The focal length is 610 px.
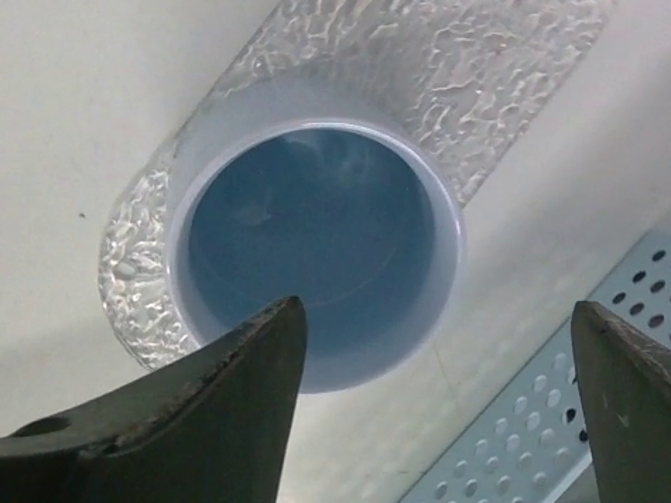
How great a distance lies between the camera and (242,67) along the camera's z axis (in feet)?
0.824

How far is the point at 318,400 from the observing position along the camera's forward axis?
303mm

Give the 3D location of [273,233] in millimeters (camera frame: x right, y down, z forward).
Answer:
(-25, -8, 273)

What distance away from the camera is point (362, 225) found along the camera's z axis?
0.276m

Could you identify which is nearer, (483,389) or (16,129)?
(16,129)

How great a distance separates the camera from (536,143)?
27.9 centimetres

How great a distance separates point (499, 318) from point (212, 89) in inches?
6.83

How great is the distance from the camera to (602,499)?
0.113 meters

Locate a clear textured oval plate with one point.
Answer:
(462, 19)

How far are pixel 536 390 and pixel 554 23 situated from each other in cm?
17.7

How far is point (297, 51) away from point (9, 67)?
0.337ft

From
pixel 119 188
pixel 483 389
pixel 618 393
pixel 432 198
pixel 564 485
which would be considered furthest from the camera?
pixel 483 389

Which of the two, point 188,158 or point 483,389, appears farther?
point 483,389

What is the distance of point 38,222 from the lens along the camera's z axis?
0.259 m

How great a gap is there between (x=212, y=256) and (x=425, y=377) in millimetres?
122

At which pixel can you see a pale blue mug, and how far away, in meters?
(321, 236), 0.276 meters

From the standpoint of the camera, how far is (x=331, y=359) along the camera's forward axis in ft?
0.689

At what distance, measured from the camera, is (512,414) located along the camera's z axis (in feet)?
0.965

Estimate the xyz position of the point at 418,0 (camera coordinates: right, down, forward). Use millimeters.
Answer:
(35, -106, 253)
